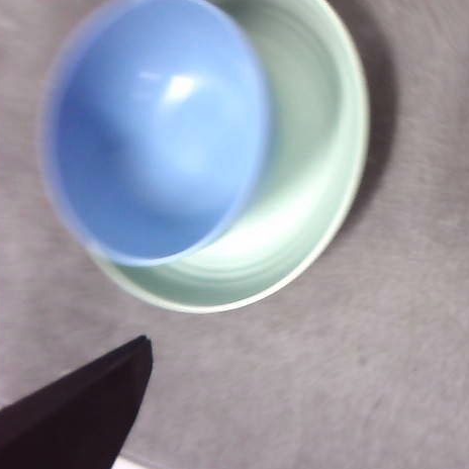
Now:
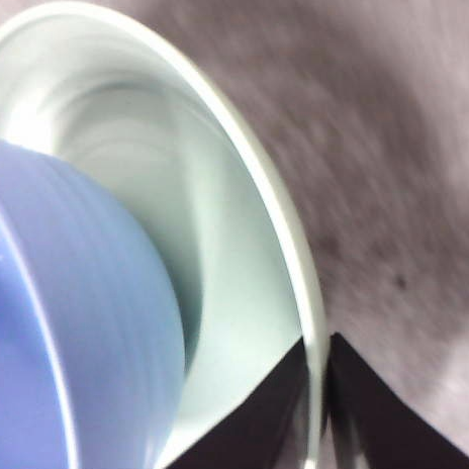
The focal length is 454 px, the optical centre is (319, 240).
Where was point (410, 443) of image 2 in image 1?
on the gripper
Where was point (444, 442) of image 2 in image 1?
on the gripper
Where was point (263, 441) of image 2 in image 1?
on the gripper
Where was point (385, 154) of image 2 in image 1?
[346, 24]
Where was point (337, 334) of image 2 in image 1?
on the gripper
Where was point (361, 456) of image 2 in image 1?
on the gripper
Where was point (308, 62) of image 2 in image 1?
out of view
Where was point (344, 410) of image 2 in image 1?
on the gripper
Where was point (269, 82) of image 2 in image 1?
out of view
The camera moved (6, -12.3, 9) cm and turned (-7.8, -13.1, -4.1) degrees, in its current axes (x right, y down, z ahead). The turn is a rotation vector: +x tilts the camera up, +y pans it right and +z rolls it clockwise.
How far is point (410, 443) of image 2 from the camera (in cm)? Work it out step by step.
In image 1: it moves with the camera, so can't triangulate
Depth by eye ≈ 7.3 cm
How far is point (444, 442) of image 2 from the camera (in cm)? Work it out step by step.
In image 1: it moves with the camera, so can't triangulate
Depth by eye ≈ 7.3 cm
